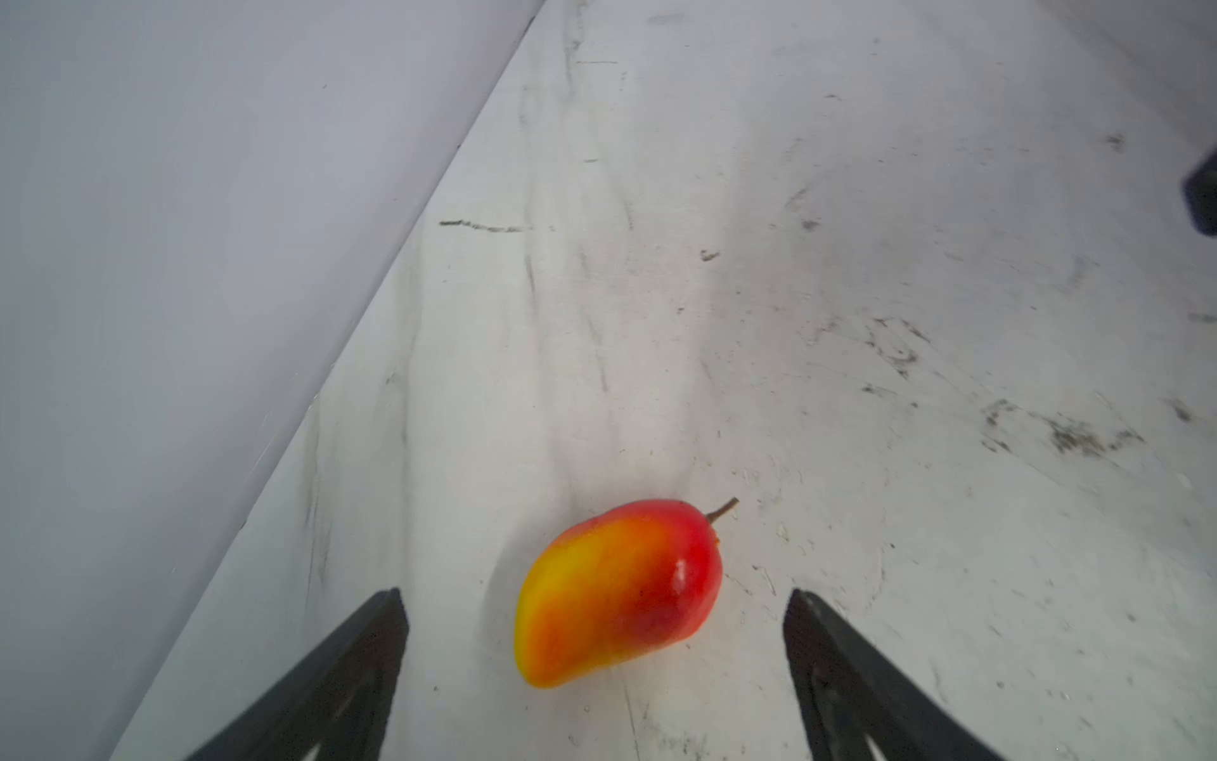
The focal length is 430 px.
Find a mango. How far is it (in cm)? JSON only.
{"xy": [618, 593], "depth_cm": 14.2}
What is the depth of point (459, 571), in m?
0.204
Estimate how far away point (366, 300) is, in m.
0.312
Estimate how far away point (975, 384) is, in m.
0.182
